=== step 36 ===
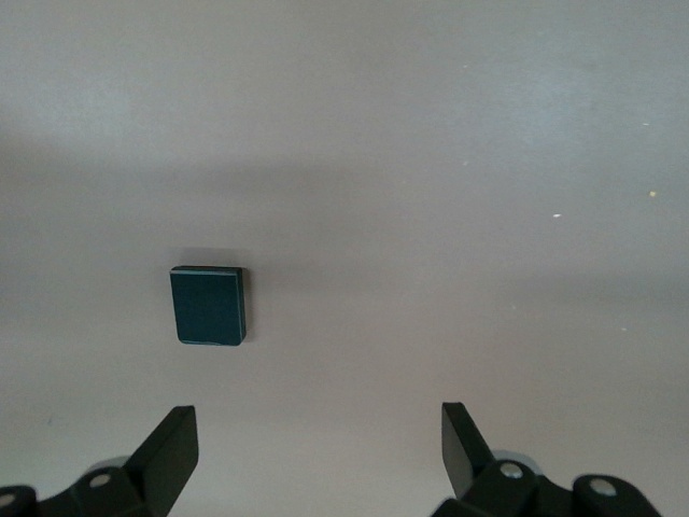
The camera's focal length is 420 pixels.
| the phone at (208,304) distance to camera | 42.6 centimeters |
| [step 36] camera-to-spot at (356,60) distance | 36.6 centimeters |
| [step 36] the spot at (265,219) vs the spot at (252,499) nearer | the spot at (265,219) |
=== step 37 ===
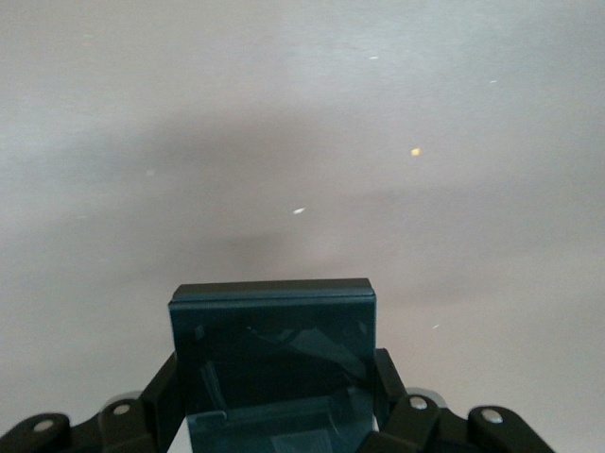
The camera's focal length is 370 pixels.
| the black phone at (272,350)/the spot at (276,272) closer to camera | the black phone at (272,350) |
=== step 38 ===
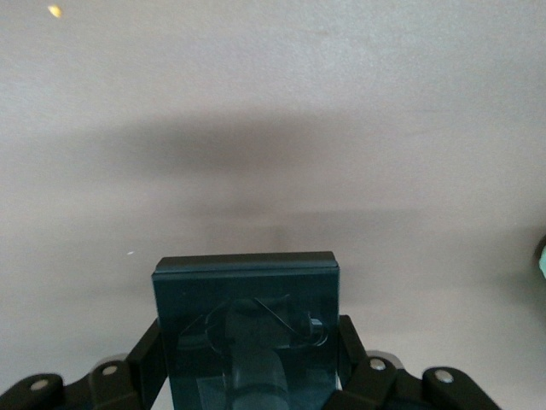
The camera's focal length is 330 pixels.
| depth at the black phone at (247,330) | 13.6 centimeters |
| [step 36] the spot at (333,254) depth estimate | 41.8 centimeters |
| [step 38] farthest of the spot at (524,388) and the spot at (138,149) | the spot at (524,388) |
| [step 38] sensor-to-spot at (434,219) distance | 19.0 centimeters |
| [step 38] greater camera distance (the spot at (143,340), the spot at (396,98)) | the spot at (396,98) |
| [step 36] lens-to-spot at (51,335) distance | 47.6 centimeters |
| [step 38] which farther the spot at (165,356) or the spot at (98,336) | the spot at (98,336) |
